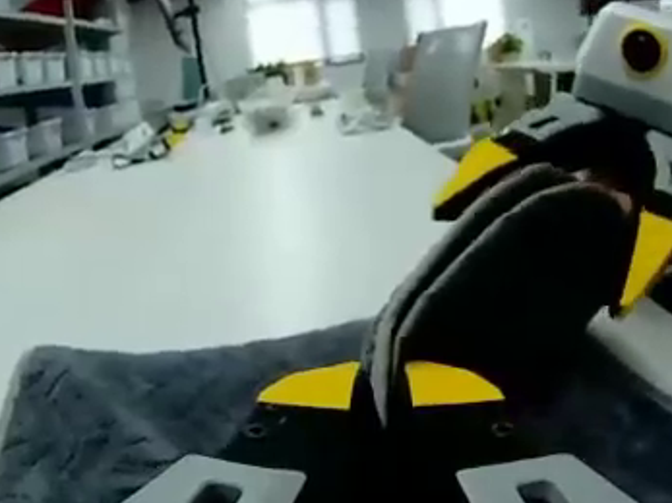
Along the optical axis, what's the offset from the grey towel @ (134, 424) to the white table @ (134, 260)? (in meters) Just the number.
0.255
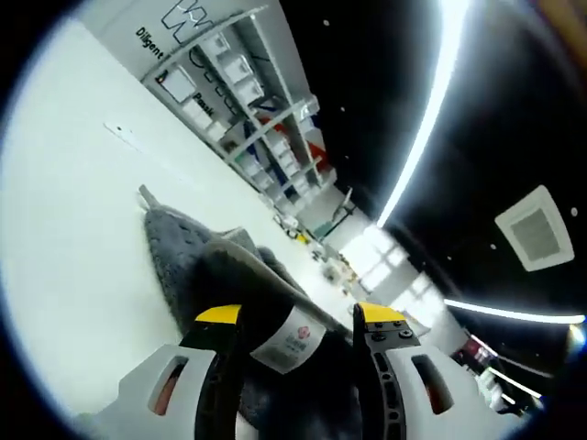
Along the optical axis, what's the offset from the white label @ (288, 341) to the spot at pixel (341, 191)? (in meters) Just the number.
6.073
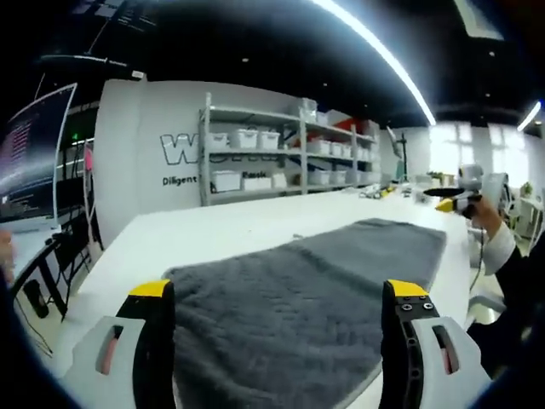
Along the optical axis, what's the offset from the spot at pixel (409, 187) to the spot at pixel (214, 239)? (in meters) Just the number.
-0.869
